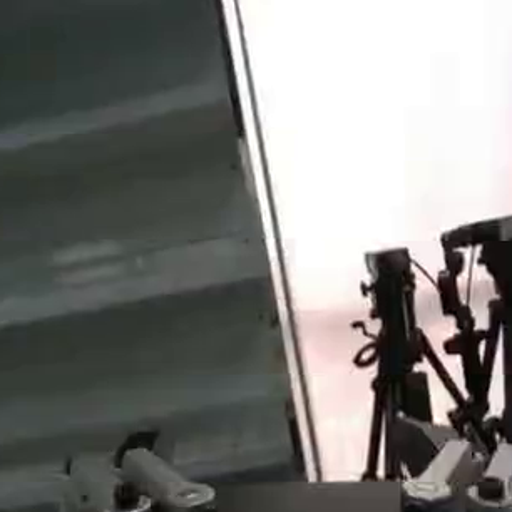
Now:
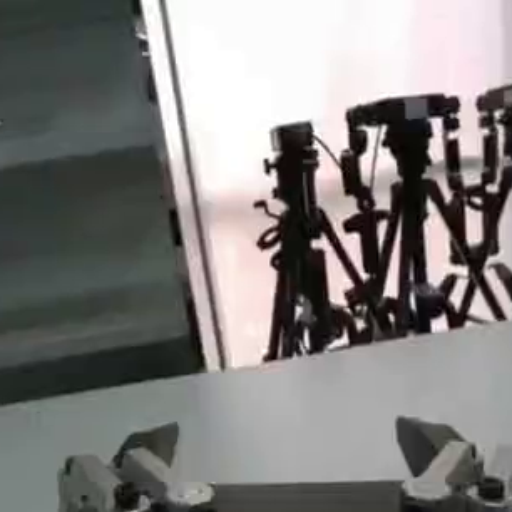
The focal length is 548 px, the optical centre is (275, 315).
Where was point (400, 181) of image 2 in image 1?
[498, 298]
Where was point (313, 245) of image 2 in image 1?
[415, 368]
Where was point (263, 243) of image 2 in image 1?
[360, 361]
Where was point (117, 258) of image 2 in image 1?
[219, 377]
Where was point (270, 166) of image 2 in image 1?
[366, 288]
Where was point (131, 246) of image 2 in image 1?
[232, 366]
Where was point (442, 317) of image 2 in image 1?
out of view
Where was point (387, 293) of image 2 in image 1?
[492, 412]
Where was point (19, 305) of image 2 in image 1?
[126, 423]
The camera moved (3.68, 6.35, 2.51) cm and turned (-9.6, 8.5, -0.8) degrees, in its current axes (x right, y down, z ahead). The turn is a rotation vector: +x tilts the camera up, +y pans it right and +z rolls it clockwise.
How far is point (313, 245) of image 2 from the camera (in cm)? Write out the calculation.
Match in image 1: (415, 368)
Lens distortion: small
Without the rotation = (415, 368) rotated by (9.6, -8.5, 0.8) degrees = (330, 277)
Shift in y = 277 - 245 = 32 px
Pixels from centre = 277 - 315 = -38 px
Depth = (focal length * move down - pixels from centre * move ahead) / shift = (548 * 6.35 - (-38) * 2.51) / 32 = (3479.8 - (-95.38)) / 32 = 3575.18 / 32 = 111.7 cm
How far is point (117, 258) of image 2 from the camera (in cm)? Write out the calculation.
Match in image 1: (219, 377)
Lens distortion: small
Without the rotation = (219, 377) rotated by (9.6, -8.5, 0.8) degrees = (135, 284)
Shift in y = 284 - 258 = 26 px
Pixels from centre = 284 - 315 = -31 px
Depth = (focal length * move down - pixels from centre * move ahead) / shift = (548 * 6.35 - (-31) * 2.51) / 26 = (3479.8 - (-77.81)) / 26 = 3557.61 / 26 = 136.8 cm
